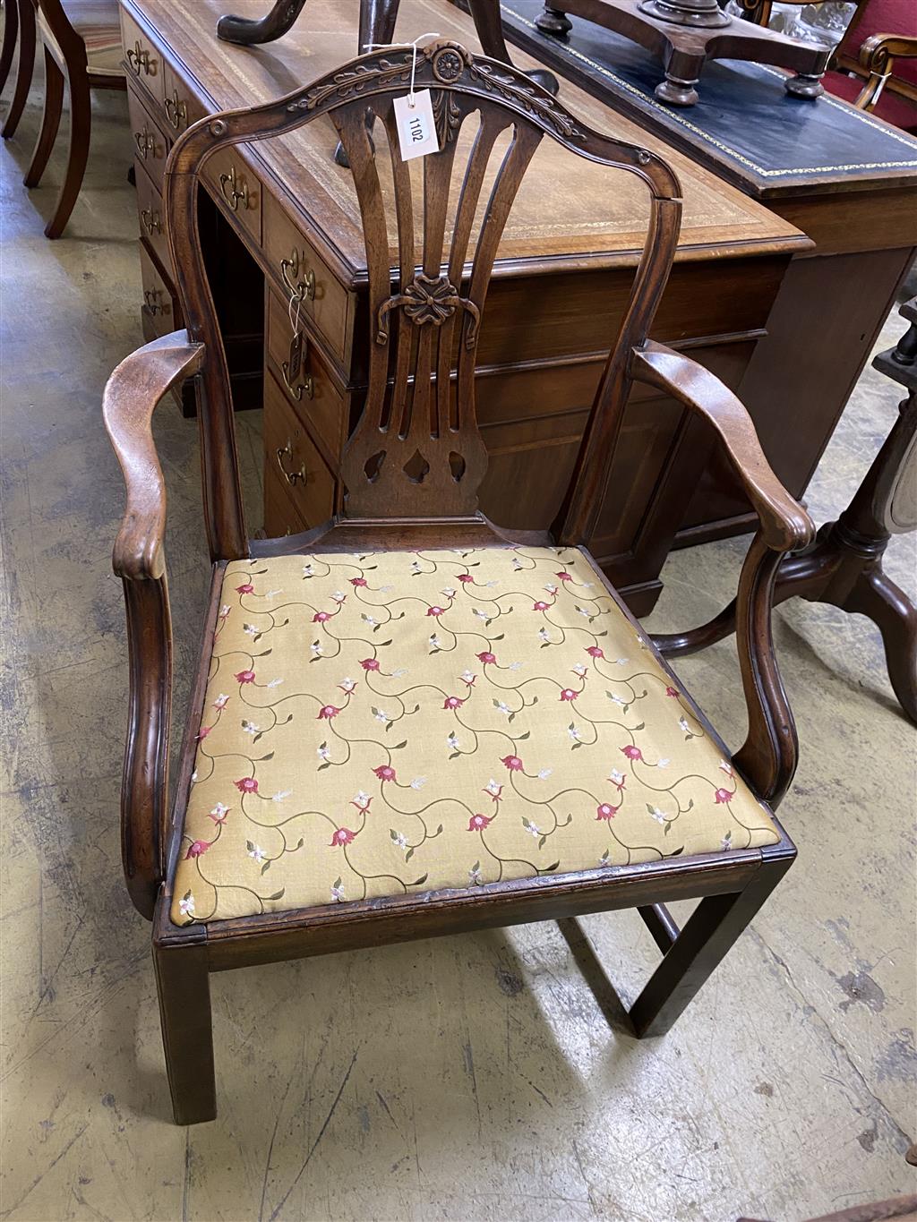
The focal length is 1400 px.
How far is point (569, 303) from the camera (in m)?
1.548
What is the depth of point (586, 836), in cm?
124.8
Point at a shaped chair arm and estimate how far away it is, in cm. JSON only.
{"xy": [147, 605], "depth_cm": 114.3}
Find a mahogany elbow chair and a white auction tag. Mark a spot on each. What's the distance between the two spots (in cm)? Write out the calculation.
Mahogany elbow chair: at (427, 613), depth ≈ 140.5 cm
White auction tag: at (415, 124), depth ≈ 128.8 cm
Offset across the image ≈ 45.1 cm
Depth offset = 140.5 - 128.8 = 11.7 cm
Total distance = √(offset across the image² + depth offset²) = √(45.1² + 11.7²) = 46.6 cm
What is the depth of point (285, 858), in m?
1.183
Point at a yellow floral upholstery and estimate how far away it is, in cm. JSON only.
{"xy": [437, 732], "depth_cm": 129.0}
